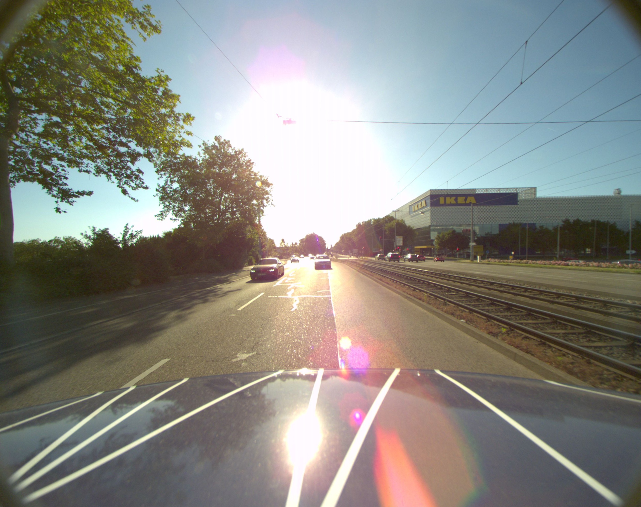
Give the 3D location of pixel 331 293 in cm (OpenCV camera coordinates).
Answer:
(39, 155, 936)

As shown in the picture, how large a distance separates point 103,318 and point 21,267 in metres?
5.63

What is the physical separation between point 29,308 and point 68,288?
1297mm

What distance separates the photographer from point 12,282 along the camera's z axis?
286 inches

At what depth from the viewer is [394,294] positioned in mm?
8183

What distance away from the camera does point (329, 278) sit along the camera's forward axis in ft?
48.3

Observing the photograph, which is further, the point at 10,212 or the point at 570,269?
the point at 570,269

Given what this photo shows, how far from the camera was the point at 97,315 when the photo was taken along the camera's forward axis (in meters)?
6.90

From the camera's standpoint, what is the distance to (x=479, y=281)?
12668mm

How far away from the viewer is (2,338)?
5.04m

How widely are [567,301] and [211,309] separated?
12276mm

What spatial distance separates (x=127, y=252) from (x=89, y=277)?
11.1 feet

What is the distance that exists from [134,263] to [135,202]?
345cm

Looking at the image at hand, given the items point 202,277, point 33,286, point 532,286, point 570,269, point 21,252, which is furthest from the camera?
point 21,252

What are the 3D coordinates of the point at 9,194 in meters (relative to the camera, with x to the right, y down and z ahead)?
(-11.20, -2.20, 8.08)

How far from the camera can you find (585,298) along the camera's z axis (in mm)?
8197

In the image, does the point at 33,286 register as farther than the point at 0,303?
Yes

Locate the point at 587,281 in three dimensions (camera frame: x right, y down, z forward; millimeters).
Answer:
(14908, 1441, 12630)

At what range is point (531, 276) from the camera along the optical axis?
15.5 metres

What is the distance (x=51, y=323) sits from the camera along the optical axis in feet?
20.1

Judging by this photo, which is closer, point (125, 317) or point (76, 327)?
point (76, 327)

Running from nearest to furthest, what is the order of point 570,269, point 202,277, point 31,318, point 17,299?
point 31,318
point 17,299
point 202,277
point 570,269

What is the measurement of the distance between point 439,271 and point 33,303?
76.7 ft
